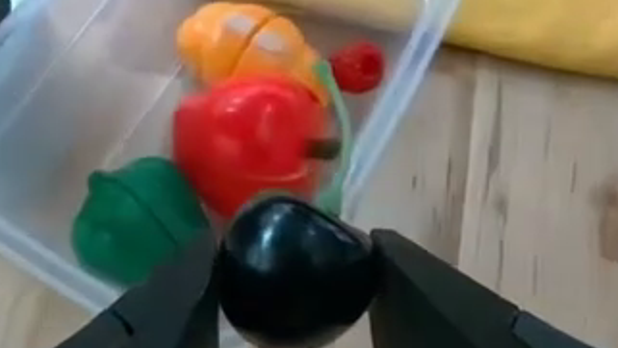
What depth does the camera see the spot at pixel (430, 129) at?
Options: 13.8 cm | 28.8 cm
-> 28.8 cm
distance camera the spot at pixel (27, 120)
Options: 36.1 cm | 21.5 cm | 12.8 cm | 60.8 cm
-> 21.5 cm
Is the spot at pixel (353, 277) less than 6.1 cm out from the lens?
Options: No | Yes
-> No
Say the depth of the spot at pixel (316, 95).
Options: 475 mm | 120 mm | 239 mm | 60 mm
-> 239 mm
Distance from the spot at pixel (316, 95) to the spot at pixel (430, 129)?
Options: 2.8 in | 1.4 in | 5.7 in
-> 2.8 in
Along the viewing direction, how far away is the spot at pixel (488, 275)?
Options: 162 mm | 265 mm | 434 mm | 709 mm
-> 265 mm
